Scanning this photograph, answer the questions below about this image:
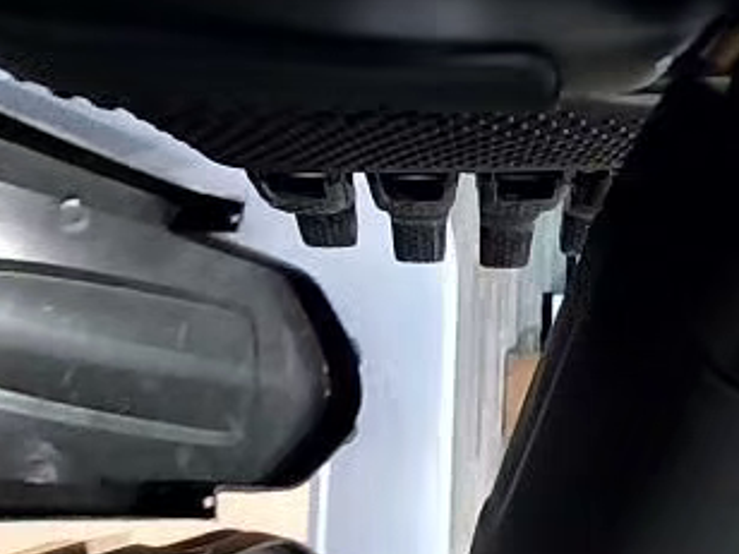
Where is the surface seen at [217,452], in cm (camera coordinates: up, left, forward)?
(-7.3, 6.2, 31.1)

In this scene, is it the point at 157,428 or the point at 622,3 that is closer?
the point at 622,3

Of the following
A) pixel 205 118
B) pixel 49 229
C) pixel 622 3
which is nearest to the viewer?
pixel 622 3

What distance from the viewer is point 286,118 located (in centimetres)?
7.9

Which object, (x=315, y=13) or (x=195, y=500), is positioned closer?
(x=315, y=13)

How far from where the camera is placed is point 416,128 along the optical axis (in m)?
0.079

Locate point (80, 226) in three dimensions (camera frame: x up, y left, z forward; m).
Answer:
(0.016, 0.095, 0.262)

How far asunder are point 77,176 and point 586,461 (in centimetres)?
24.3

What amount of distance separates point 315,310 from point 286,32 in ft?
1.002

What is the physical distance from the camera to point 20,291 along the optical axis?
9.68 inches

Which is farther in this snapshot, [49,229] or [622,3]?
[49,229]

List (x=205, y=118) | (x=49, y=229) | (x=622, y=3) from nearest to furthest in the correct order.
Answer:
(x=622, y=3), (x=205, y=118), (x=49, y=229)

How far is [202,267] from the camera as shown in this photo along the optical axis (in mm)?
303

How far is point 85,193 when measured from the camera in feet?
0.862

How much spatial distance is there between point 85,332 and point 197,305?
0.048 m

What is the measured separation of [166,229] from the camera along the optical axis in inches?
11.37

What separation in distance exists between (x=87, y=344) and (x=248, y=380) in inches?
3.06

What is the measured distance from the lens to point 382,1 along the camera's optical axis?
0.169 feet

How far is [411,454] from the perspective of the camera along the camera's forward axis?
0.425 metres

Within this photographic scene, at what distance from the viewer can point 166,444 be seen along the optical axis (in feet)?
0.949

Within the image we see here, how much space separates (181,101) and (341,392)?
30.9cm

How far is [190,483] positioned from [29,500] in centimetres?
6.6

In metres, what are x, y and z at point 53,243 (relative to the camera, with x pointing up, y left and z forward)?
(0.010, 0.101, 0.255)
